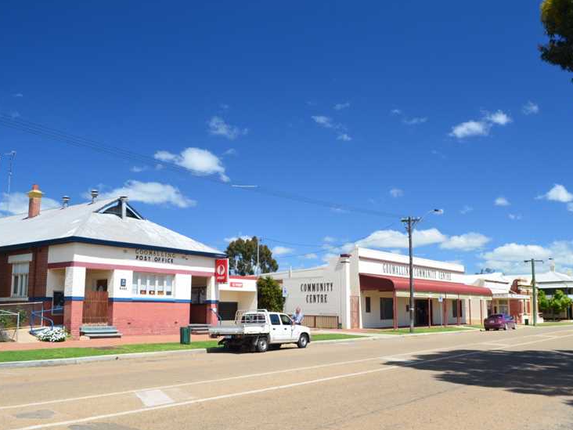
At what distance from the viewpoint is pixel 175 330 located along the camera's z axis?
3137cm

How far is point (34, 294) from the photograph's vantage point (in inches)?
1137

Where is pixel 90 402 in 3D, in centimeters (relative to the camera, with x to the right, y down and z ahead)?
(-333, 319, 984)

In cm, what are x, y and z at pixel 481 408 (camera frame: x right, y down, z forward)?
(330, 328, 961)

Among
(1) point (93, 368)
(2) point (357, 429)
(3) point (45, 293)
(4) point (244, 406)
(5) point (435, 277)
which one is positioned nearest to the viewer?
(2) point (357, 429)

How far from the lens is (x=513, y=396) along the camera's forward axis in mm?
10886

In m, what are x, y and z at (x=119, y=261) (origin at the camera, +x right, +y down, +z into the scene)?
(-8.39, 2.36, 29.02)

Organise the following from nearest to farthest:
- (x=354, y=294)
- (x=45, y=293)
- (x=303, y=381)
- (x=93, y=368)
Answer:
1. (x=303, y=381)
2. (x=93, y=368)
3. (x=45, y=293)
4. (x=354, y=294)

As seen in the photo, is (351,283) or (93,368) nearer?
(93,368)

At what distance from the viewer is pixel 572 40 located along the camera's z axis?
16.7 metres

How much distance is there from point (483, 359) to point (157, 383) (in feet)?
35.9

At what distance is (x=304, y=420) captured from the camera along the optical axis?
8404mm

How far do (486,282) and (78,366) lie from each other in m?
58.4

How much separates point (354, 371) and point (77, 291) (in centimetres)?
1678

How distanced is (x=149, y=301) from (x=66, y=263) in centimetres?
478

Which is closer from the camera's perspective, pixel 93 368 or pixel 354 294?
pixel 93 368

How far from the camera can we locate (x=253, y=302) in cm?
4178

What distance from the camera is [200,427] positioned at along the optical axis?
789 centimetres

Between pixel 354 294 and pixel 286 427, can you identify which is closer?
pixel 286 427

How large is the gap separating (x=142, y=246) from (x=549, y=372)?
20.9 metres

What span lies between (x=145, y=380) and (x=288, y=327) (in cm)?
1122

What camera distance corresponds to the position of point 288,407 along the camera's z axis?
31.0ft

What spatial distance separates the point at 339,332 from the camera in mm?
36655
